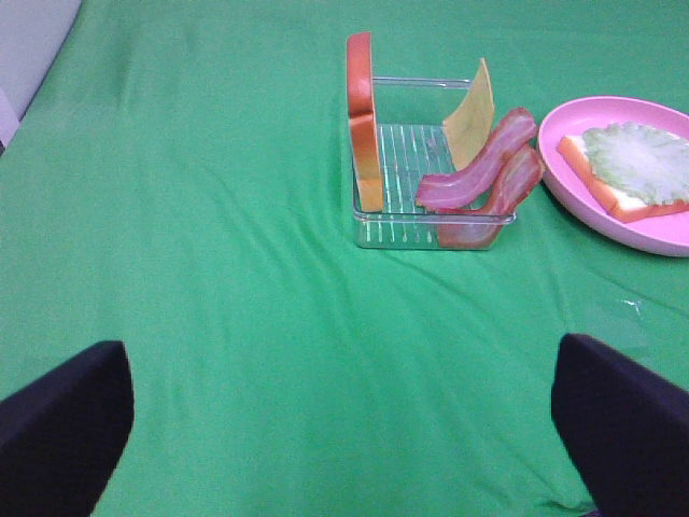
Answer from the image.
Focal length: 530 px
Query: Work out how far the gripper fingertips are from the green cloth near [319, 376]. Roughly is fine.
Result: 27 cm.
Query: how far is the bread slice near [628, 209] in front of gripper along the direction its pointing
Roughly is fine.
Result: 35 cm.
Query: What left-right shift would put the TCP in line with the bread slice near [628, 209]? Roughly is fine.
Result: 26 cm to the right.
